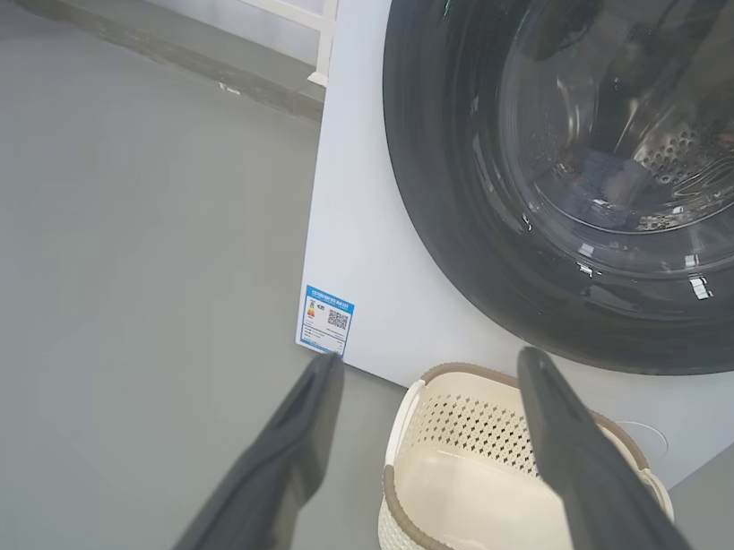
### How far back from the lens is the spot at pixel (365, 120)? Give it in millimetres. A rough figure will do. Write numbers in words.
four hundred five millimetres

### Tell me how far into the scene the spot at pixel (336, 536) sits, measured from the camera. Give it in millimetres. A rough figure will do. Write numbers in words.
four hundred forty-one millimetres

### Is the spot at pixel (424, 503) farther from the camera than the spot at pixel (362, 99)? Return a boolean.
true

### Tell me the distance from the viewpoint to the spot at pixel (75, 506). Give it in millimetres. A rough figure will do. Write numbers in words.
four hundred twenty-three millimetres

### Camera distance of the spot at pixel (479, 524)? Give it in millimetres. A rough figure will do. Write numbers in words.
four hundred eighty-two millimetres

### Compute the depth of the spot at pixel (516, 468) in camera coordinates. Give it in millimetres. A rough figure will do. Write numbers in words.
five hundred forty-one millimetres

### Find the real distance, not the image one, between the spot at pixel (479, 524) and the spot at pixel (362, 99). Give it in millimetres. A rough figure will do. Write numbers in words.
four hundred seventy millimetres

